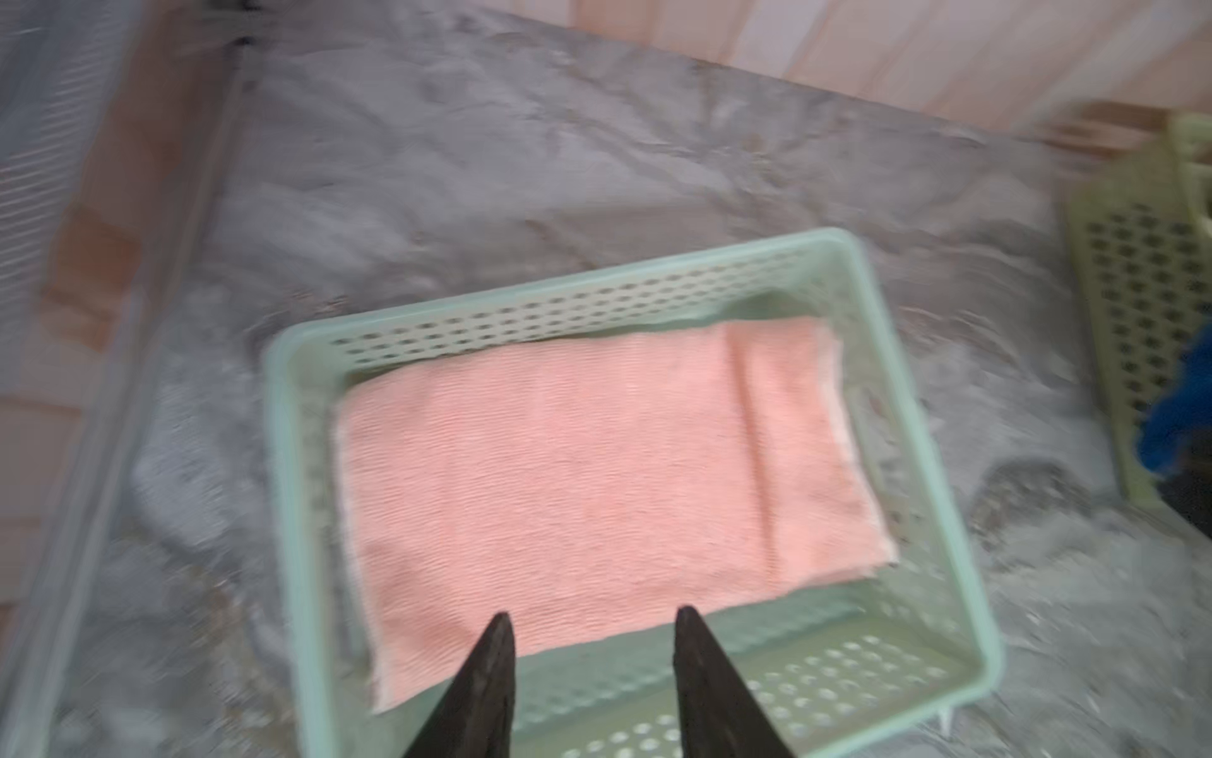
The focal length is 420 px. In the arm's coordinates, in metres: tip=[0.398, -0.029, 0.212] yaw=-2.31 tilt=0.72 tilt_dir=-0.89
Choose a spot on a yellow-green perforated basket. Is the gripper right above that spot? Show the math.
Yellow-green perforated basket: pixel (856, 659)
Going straight down, the gripper lands at: (552, 549)
Offset right in the picture ≈ 0.189 m
Offset up in the picture ≈ -0.063 m
Picture right, in the arm's axes = (cos(yaw), sin(yaw)) = (cos(-2.31), sin(-2.31)) = (-0.674, -0.739)
Picture up, in the arm's axes = (-sin(yaw), cos(yaw)) = (0.739, -0.674)
Move = offset right × picture right + offset up × picture up = 0.189 × (-0.674, -0.739) + (-0.063) × (0.739, -0.674) = (-0.174, -0.097) m
New position = tip + move = (0.398, -0.029) + (-0.174, -0.097) = (0.224, -0.126) m
Length of the move = √((-0.174)² + (-0.097)²) = 0.199 m
Lined up (within 0.02 m)? 0.199 ≥ 0.02, so no
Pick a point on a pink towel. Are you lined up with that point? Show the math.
Pink towel: pixel (582, 485)
Going straight down, the gripper lands at: (552, 549)
Offset right in the picture ≈ 0.019 m
Offset up in the picture ≈ 0.037 m
Picture right, in the arm's axes = (cos(yaw), sin(yaw)) = (cos(-2.31), sin(-2.31)) = (-0.674, -0.739)
Picture up, in the arm's axes = (-sin(yaw), cos(yaw)) = (0.739, -0.674)
Move = offset right × picture right + offset up × picture up = 0.019 × (-0.674, -0.739) + 0.037 × (0.739, -0.674) = (0.015, -0.039) m
New position = tip + move = (0.398, -0.029) + (0.015, -0.039) = (0.413, -0.068) m
Length of the move = √(0.015² + (-0.039)²) = 0.042 m
Lined up (within 0.02 m)? 0.042 ≥ 0.02, so no
